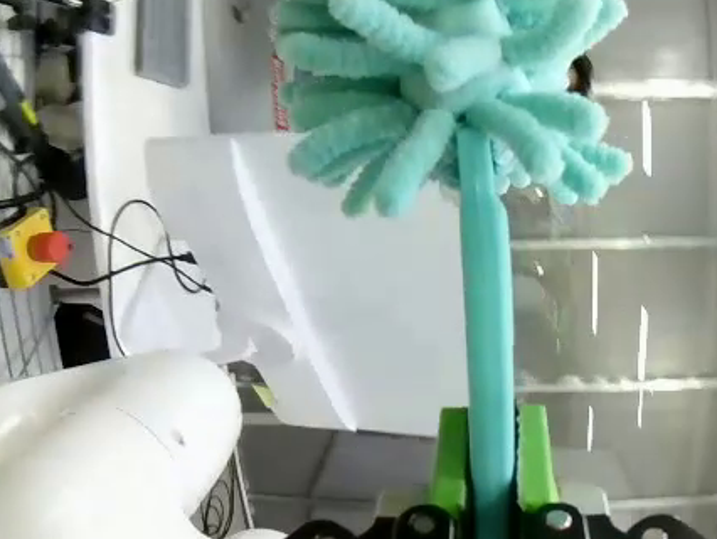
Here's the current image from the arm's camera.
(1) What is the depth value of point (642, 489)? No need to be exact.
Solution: 2.6 metres.
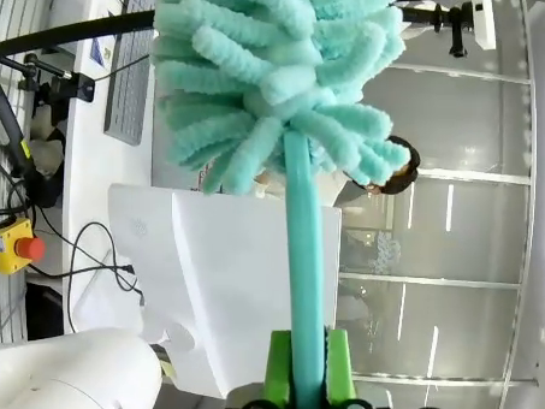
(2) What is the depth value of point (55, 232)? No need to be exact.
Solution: 0.7 metres.
